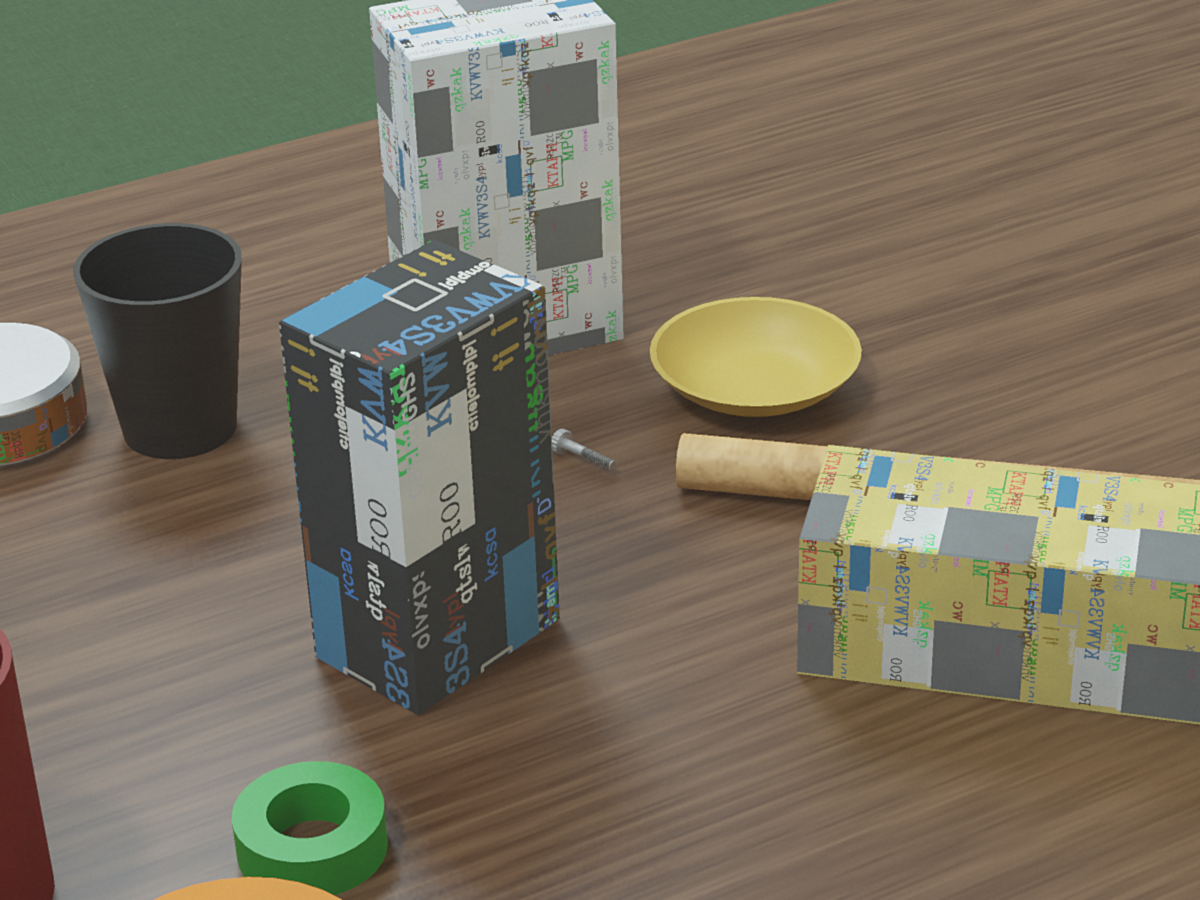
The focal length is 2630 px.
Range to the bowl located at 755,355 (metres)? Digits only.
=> 1.30
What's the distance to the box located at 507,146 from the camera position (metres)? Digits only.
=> 1.24
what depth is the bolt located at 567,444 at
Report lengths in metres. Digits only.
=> 1.23
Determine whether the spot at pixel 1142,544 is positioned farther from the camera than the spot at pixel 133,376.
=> No.
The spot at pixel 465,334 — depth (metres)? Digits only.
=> 1.01
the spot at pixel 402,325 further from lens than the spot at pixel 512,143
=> No.
